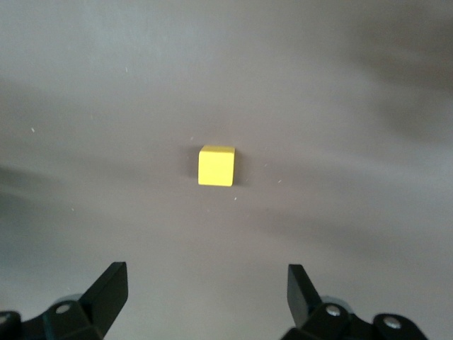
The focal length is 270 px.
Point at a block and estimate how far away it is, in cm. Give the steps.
Pixel: (215, 166)
Edges: (215, 185), (217, 146)
Apparent span = √((217 - 215)² + (185 - 146)²) = 39 px
Real span ≈ 6.0 cm
Distance from the camera = focal length · real span / apparent span = 270 · 6.0 / 39 = 41.5 cm
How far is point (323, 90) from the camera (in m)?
0.398
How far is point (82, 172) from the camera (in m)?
0.461
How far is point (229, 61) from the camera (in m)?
0.397
